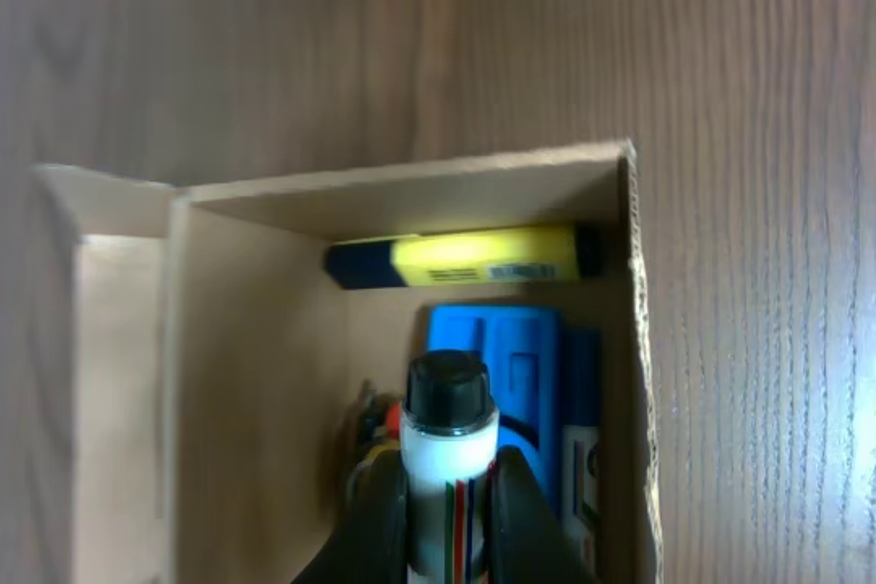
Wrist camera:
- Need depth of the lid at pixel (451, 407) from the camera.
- Its depth is about 7.7 centimeters.
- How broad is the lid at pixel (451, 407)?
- Looks like 1.2 centimeters.
